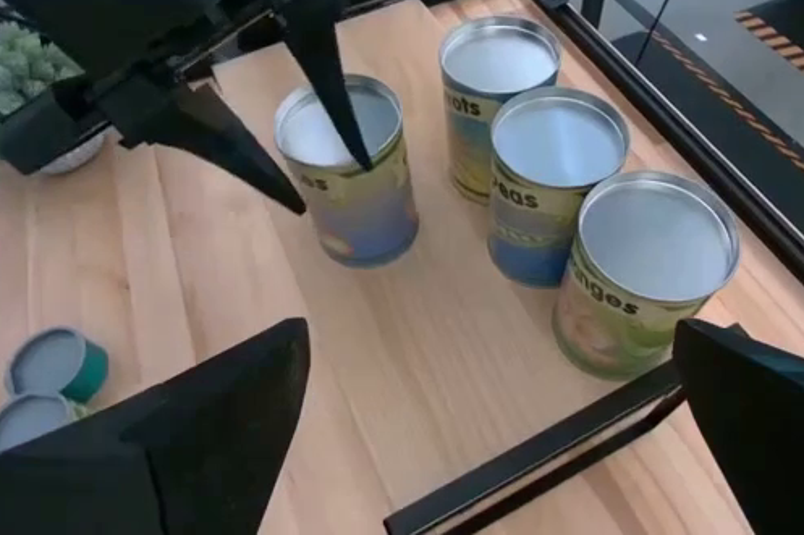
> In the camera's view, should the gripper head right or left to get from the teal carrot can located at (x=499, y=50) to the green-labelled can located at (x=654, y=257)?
Right
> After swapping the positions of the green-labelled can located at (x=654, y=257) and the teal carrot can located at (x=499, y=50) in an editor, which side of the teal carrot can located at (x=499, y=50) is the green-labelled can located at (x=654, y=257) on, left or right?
Left
